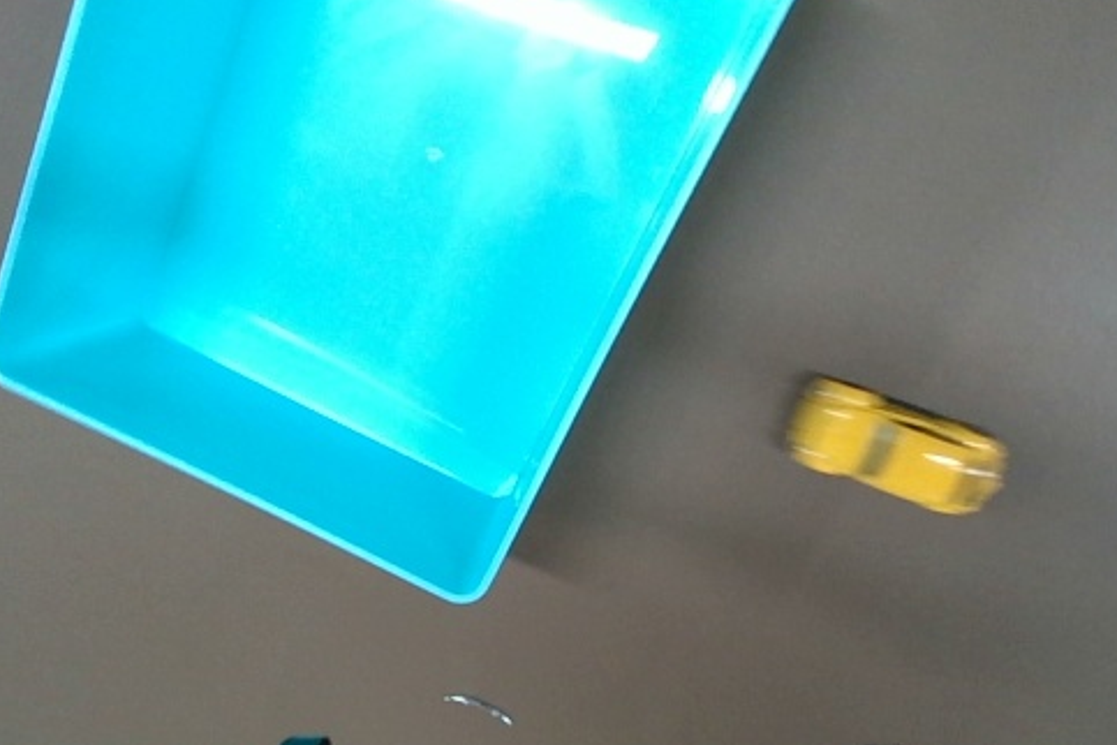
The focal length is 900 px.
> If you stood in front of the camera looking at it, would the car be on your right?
no
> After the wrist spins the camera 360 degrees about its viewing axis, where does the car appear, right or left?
right
